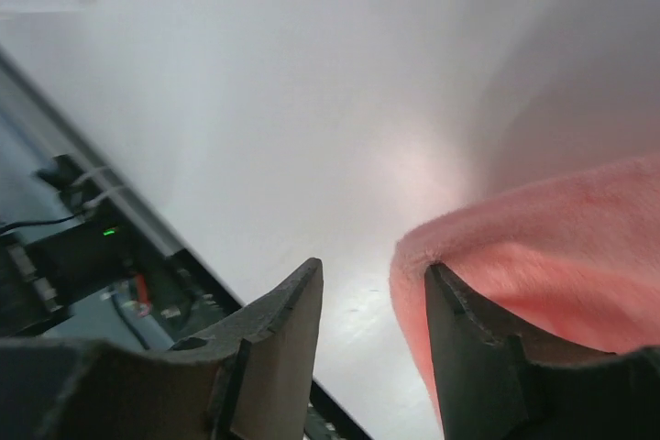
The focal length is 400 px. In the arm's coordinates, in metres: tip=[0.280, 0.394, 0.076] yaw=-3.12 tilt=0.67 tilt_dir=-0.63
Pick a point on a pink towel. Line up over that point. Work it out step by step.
Pink towel: pixel (613, 251)
Where the gripper would land: (436, 207)
Error right in the picture ≈ 0.076 m
Error up in the picture ≈ 0.005 m, ignoring height (the point only appears below the landing spot because of the viewpoint)
Picture right, in the arm's axes = (cos(yaw), sin(yaw)) = (cos(-3.12), sin(-3.12)) = (-1.000, -0.022)
Picture up, in the arm's axes = (-sin(yaw), cos(yaw)) = (0.022, -1.000)
Move = error right × picture right + error up × picture up = 0.076 × (-1.000, -0.022) + 0.005 × (0.022, -1.000) = (-0.076, -0.007) m
Goal = tip + move = (0.280, 0.394) + (-0.076, -0.007) = (0.204, 0.387) m
Distance to move = √((-0.076)² + (-0.007)²) = 0.076 m
Already lined up (within 0.02 m)? 0.076 ≥ 0.02, so no
